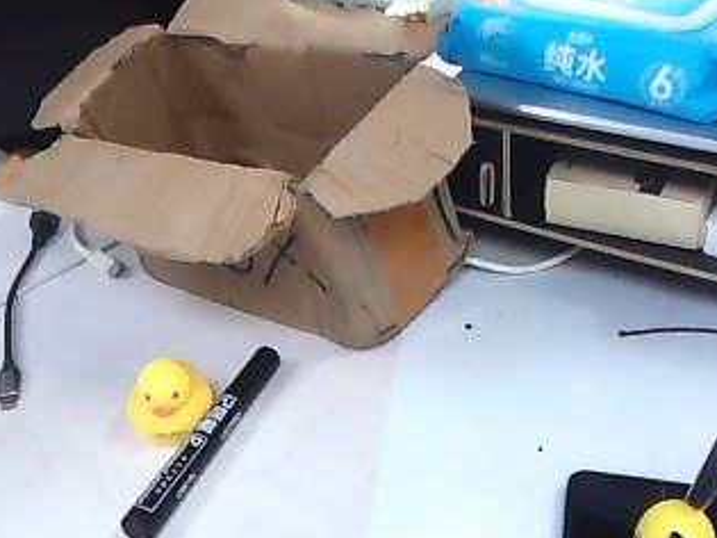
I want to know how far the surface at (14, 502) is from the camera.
Around 21 inches
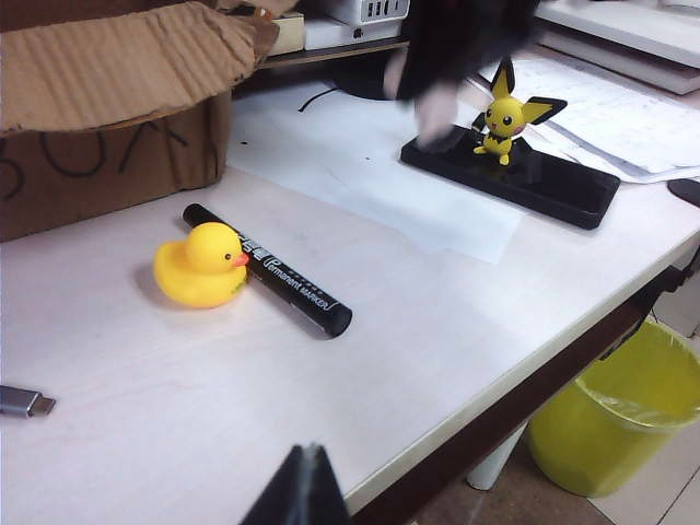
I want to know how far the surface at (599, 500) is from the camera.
Around 34 inches
